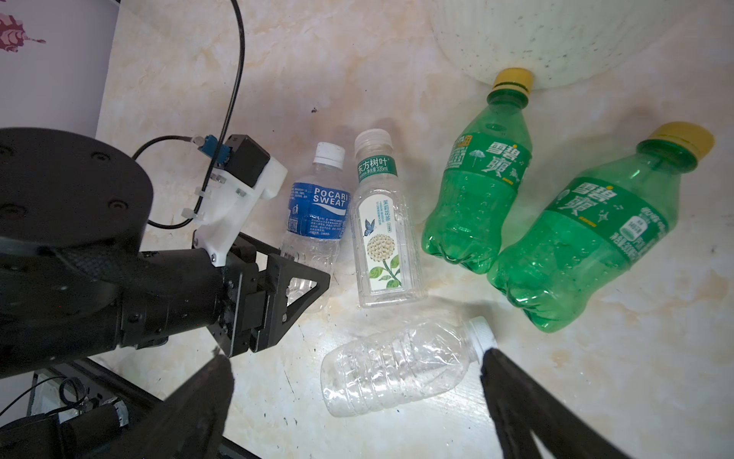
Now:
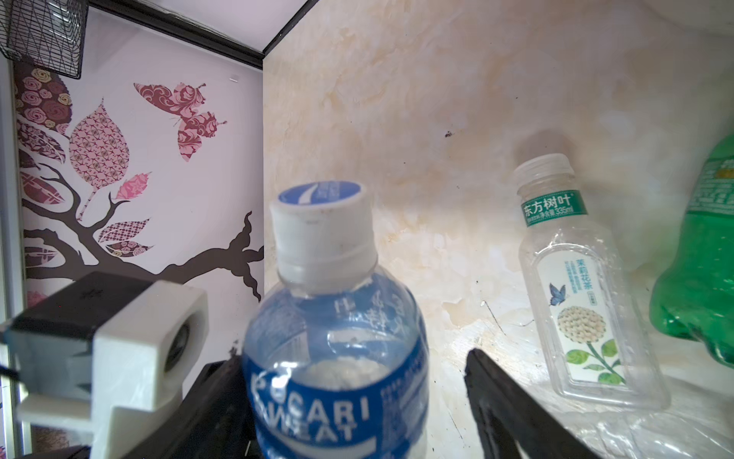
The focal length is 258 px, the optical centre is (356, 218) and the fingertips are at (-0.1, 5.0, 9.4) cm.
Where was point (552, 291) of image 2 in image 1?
[366, 225]
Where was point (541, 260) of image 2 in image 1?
[362, 202]
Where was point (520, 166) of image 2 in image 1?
[360, 135]
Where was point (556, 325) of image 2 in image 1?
[366, 251]
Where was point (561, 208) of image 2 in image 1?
[380, 167]
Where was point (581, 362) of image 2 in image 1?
[378, 276]
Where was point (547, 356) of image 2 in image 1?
[358, 278]
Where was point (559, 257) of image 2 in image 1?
[373, 199]
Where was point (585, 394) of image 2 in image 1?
[378, 301]
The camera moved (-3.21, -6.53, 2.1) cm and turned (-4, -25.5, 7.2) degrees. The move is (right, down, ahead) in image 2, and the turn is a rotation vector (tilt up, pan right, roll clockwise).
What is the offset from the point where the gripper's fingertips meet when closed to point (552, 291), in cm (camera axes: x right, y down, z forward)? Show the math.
Same point in image 1: (366, 225)
Lens distortion: small
Corrected for the turn = (366, 225) rotated by (4, 25.5, -7.2) degrees = (491, 197)
Shift in y = 197 - 291 = -94 px
Pixels from centre = 197 - 218 = -21 px
Depth = (focal length · move down - pixels from centre · move ahead) / shift = (258 · (-6.53) - (-21) · 2.1) / (-94) = (-1684.74 - (-44.1)) / (-94) = -1640.64 / (-94) = 17.5 cm
Right of the camera ≈ 13.4 cm
Down from the camera ≈ 4.6 cm
Offset = (right, down, depth) - fingertips = (13.4, 4.6, 17.5) - (-0.1, 5.0, 9.4) = (13.5, -0.4, 8.1) cm
If I closed now, would that point be between the fingertips? no
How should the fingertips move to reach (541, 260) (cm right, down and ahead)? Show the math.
Same point in image 1: (362, 202)
Lens distortion: small
Corrected for the turn = (362, 202) rotated by (4, 25.5, -7.2) degrees = (483, 172)
Shift in y = 172 - 260 = -88 px
Pixels from centre = 172 - 218 = -46 px
Depth = (focal length · move down - pixels from centre · move ahead) / shift = (258 · (-6.53) - (-46) · 2.1) / (-88) = (-1684.74 - (-96.6)) / (-88) = -1588.14 / (-88) = 18.0 cm
Right of the camera ≈ 13.0 cm
Down from the camera ≈ 2.8 cm
Offset = (right, down, depth) - fingertips = (13.0, 2.8, 18.0) - (-0.1, 5.0, 9.4) = (13.1, -2.2, 8.6) cm
If I closed now, would that point be between the fingertips? no
